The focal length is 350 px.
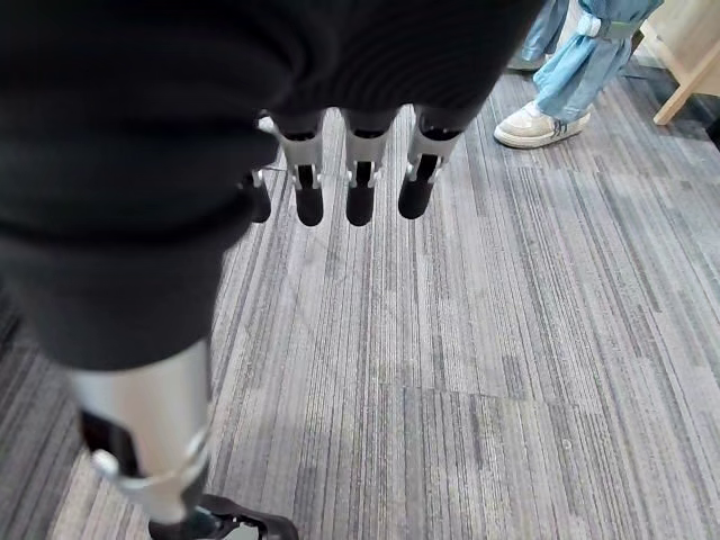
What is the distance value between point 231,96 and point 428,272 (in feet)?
2.013

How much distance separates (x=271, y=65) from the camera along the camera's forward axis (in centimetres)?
5.6

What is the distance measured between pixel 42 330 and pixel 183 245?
33mm

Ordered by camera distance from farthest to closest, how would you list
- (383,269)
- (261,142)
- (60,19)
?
(383,269), (261,142), (60,19)

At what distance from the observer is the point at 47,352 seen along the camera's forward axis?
71mm

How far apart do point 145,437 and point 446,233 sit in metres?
0.690

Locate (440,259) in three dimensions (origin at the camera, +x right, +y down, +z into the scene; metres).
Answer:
(0.168, -0.059, 0.669)

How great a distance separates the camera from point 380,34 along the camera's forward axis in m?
0.061

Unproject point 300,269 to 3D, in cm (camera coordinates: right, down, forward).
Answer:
(-9.1, -3.7, 62.7)

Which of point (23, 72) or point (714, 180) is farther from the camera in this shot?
point (714, 180)

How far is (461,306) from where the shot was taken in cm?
60.9

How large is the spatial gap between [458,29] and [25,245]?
0.080 meters

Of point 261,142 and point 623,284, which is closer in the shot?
point 261,142

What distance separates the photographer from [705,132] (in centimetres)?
93.1

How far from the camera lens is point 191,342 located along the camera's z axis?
0.074 meters

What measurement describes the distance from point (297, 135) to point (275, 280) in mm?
495

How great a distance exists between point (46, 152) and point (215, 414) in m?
0.494

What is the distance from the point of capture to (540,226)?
2.451 ft

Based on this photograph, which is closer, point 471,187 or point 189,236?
point 189,236

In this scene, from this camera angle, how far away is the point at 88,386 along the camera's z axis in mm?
71

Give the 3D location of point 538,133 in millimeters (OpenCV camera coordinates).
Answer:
(453, -382, 861)

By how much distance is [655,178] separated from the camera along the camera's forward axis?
84.4 centimetres

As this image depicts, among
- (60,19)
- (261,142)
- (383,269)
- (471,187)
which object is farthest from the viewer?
(471,187)
